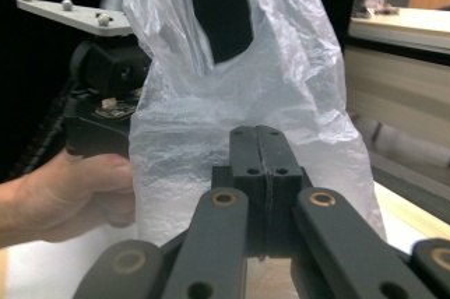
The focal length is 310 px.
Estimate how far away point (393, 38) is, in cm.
121.3
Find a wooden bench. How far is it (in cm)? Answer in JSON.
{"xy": [435, 30], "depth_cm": 128.8}
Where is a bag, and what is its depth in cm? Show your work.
Position in the image: (246, 83)
Edges: (139, 107), (345, 96)
Size in pixels = √((345 - 139)² + (107 - 96)²) = 206 px
True size ≈ 10.2 cm
Depth = focal length · true size / size in pixels = 310 · 10.2 / 206 = 15.3 cm
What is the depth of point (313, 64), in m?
0.157
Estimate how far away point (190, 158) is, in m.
0.133
